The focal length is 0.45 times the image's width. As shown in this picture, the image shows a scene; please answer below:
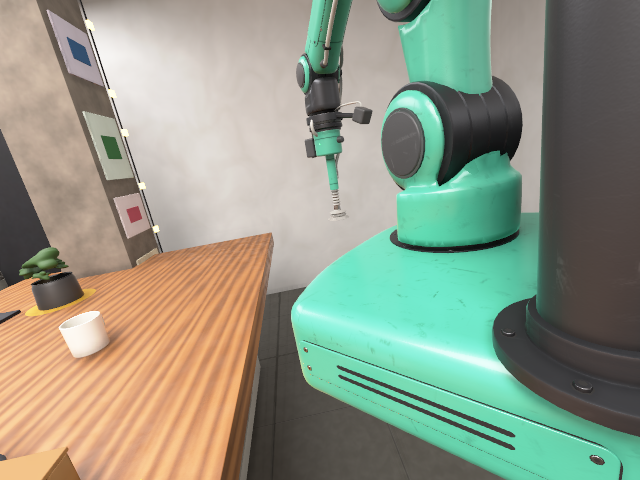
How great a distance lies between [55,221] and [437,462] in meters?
2.27

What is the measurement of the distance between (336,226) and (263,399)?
185.8 centimetres

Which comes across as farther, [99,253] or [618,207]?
[99,253]

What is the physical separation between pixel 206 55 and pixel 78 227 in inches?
75.77

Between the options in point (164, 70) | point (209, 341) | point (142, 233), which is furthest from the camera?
point (164, 70)

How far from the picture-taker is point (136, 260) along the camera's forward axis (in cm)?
179.8

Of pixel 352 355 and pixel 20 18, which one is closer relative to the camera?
pixel 352 355

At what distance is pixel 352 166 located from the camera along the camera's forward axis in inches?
121.53

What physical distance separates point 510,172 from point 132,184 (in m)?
2.18

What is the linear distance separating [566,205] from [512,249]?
173 millimetres

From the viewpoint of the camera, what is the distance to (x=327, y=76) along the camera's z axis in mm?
529

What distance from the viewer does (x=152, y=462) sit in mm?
506

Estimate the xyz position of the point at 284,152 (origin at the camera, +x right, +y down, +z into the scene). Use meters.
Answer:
(-0.353, -0.870, 2.980)

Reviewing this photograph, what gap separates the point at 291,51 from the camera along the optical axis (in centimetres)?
276.3

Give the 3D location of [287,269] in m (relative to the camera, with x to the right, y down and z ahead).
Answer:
(-0.357, 0.324, 3.293)

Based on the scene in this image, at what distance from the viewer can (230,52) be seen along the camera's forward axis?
271.2 cm

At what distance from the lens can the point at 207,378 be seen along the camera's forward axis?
2.270 feet

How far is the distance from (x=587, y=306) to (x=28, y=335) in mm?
1550

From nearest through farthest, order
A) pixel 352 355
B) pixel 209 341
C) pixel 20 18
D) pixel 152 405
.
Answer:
pixel 352 355 → pixel 152 405 → pixel 209 341 → pixel 20 18

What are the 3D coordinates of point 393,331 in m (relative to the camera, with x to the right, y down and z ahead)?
(0.045, 0.056, 0.184)

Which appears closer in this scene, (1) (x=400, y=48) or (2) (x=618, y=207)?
(2) (x=618, y=207)

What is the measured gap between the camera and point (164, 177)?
291.8 cm

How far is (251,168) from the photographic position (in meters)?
2.98
